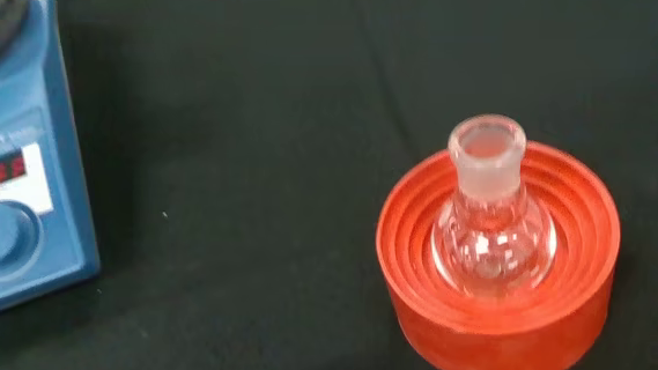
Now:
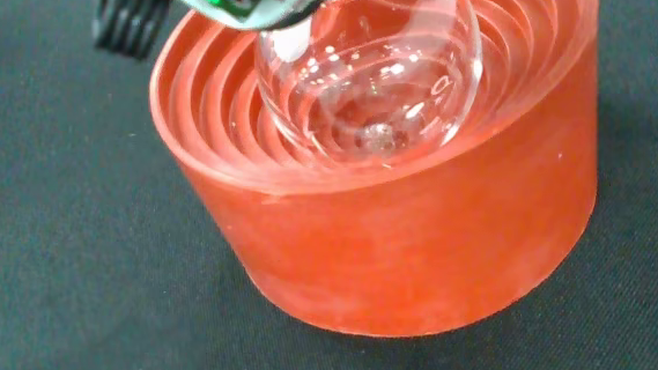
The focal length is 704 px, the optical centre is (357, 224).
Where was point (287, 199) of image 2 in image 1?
[465, 333]
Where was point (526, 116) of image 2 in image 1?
[583, 302]
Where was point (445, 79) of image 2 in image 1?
[537, 260]
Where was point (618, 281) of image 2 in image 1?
[617, 365]
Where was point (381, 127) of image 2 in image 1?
[499, 279]
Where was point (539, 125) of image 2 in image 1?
[588, 304]
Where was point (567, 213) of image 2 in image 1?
[594, 330]
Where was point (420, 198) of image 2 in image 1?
[529, 336]
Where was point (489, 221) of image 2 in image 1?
[558, 342]
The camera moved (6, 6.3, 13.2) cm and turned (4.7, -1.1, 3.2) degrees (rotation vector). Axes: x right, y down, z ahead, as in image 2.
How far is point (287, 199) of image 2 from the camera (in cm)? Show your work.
Match in image 1: (465, 333)
Lens distortion: small
Corrected for the turn = (465, 333) rotated by (-4.7, 1.1, -3.2) degrees = (488, 387)
Parallax in x = 488 − 287 = 201 px
Pixels from centre = 488 − 357 = 131 px
Depth = (focal length × move right − pixels from centre × move ahead) ÷ parallax = (704 × 6 − 131 × 13.2) ÷ 201 = (4224 − 1729.2) ÷ 201 = 2494.8 ÷ 201 = 12.4 cm
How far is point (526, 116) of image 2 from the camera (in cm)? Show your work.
Match in image 1: (583, 302)
Lens distortion: small
Corrected for the turn = (583, 302) rotated by (-4.7, 1.1, -3.2) degrees = (607, 348)
Parallax in y = 348 − 116 = 232 px
Pixels from centre = 348 − 224 = 124 px
Depth = (focal length × move down − pixels from centre × move ahead) ÷ parallax = (704 × 6.3 − 124 × 13.2) ÷ 232 = (4435.2 − 1636.8) ÷ 232 = 2798.4 ÷ 232 = 12.1 cm
